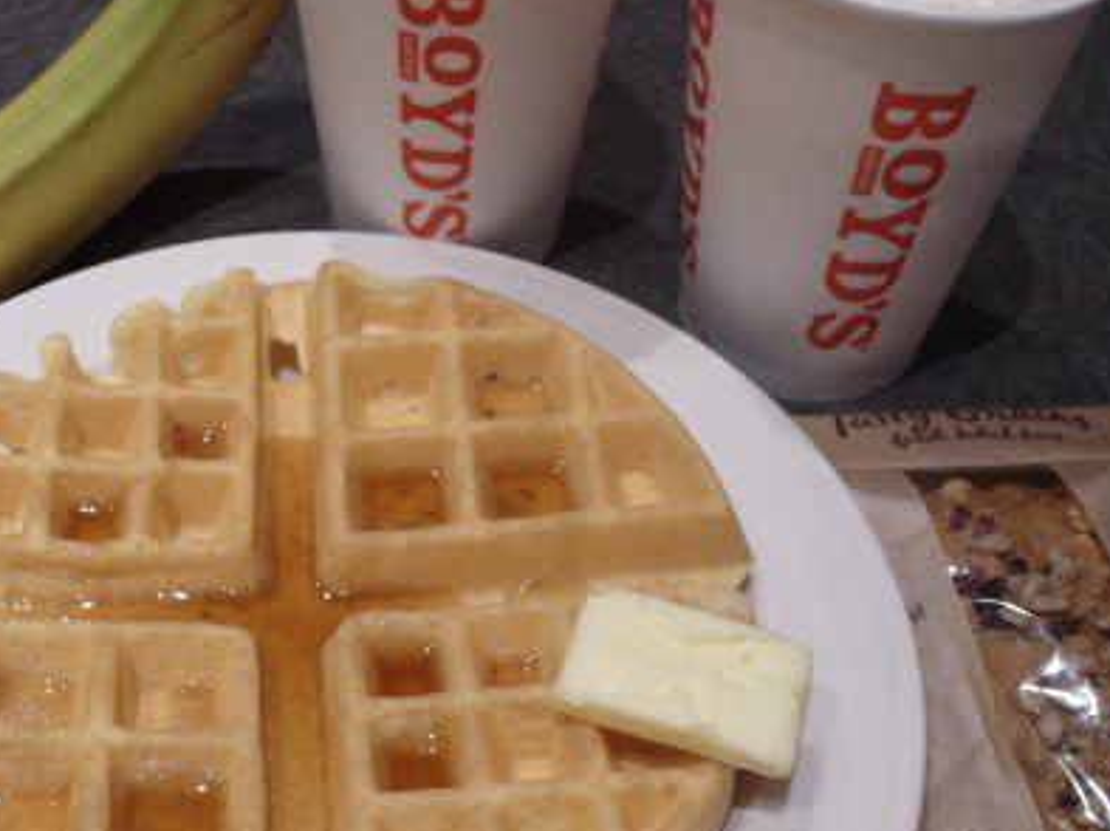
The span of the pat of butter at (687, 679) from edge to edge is 23 mm.
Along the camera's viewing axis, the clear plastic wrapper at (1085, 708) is 357 mm out.
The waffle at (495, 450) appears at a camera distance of 369 mm.
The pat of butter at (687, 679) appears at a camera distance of 315 mm.
